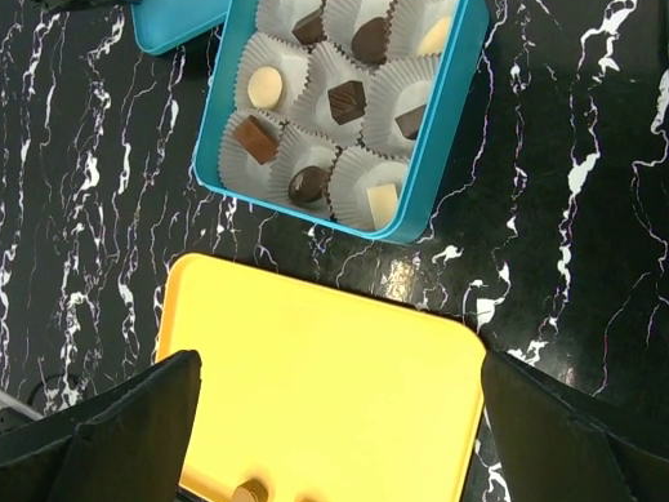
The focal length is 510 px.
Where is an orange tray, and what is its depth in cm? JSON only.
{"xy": [342, 399], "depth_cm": 40.9}
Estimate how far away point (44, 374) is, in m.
0.591
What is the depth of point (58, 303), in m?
0.574
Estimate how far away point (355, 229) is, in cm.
35.6
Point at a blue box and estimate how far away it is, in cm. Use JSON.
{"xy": [471, 20], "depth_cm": 32.0}
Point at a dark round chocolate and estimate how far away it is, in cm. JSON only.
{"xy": [307, 186], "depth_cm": 39.9}
